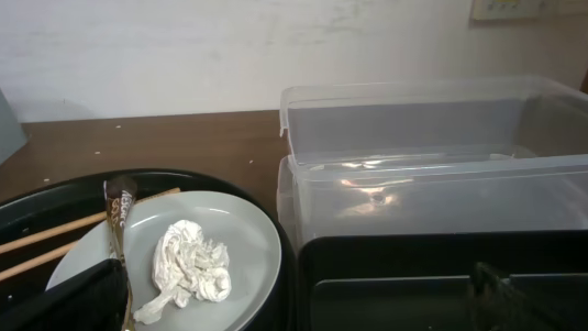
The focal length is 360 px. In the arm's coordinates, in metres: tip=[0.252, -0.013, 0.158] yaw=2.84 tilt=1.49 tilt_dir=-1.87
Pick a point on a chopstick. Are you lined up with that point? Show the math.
Chopstick: at (76, 224)
Spot straight below the gripper: below the picture
Error right in the picture ~ -0.232 m
Error up in the picture ~ 0.213 m
Picture right, in the arm's axes = (cos(yaw), sin(yaw)) = (cos(2.84), sin(2.84)) = (-0.955, 0.297)
Picture up, in the arm's axes = (-sin(yaw), cos(yaw)) = (-0.297, -0.955)
Move = error right * picture right + error up * picture up = -0.232 * (-0.955, 0.297) + 0.213 * (-0.297, -0.955) = (0.158, -0.272) m
Target = tip + move = (0.252, -0.013) + (0.158, -0.272) = (0.410, -0.285) m
Distance to move = sqrt(0.158**2 + (-0.272)**2) = 0.315 m
Lined up (within 0.02 m)? 0.315 >= 0.02, so no
